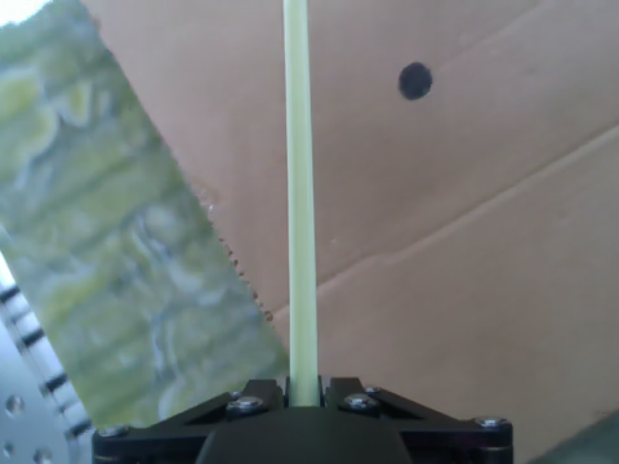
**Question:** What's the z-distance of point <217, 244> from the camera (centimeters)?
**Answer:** ~45.6 centimeters.

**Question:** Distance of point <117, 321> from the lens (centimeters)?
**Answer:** ~46.3 centimeters.

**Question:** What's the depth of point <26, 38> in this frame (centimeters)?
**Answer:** ~47.4 centimeters.

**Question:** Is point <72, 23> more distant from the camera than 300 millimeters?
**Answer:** Yes.

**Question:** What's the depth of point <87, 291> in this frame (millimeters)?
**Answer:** ~466 millimeters.

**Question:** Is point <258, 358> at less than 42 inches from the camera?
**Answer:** Yes.

